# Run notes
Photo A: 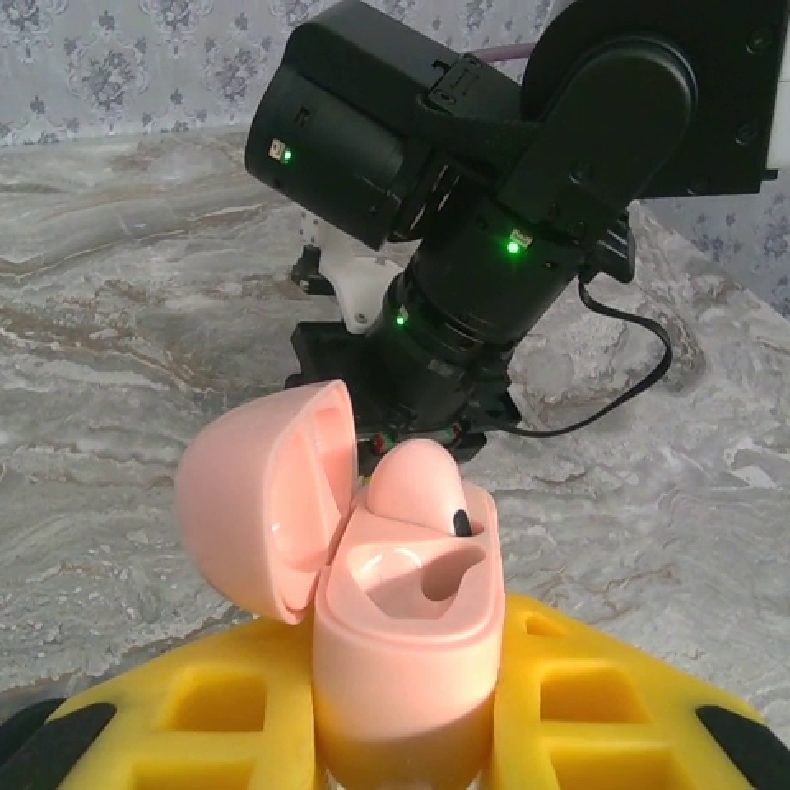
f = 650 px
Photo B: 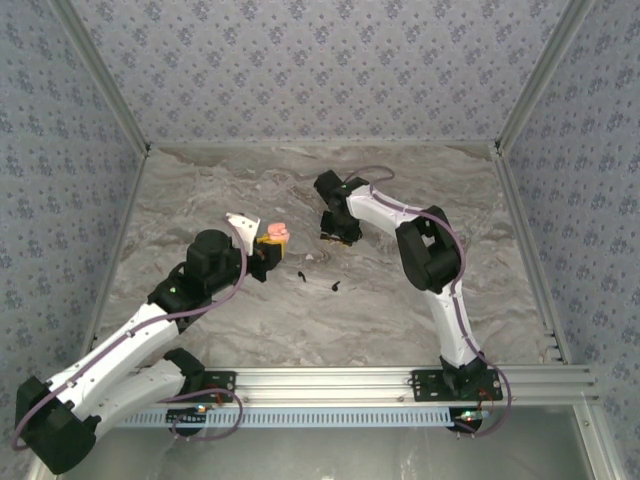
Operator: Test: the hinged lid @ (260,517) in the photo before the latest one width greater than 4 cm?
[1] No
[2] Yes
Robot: 1
